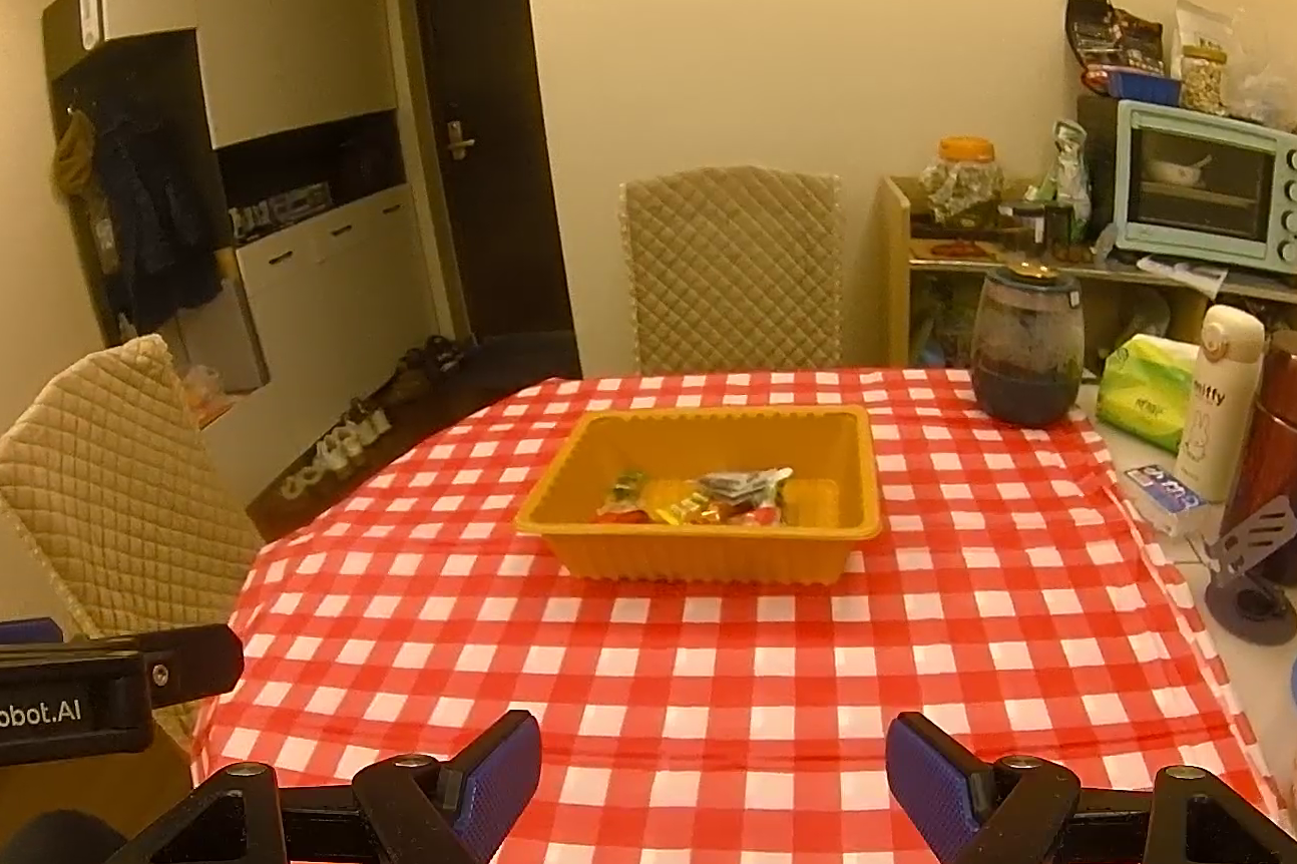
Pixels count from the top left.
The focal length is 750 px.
- the orange plastic tray at (551, 514) how wide
I need it in centimeters. Number only.
= 27.2
- how far the green tissue pack at (1147, 378) from the orange plastic tray at (551, 514)
I need it in centimeters. Number only.
= 63.3
- At what distance from the camera does the green tissue pack at (1147, 378) appear (centimeters)? Number only.
= 70.7
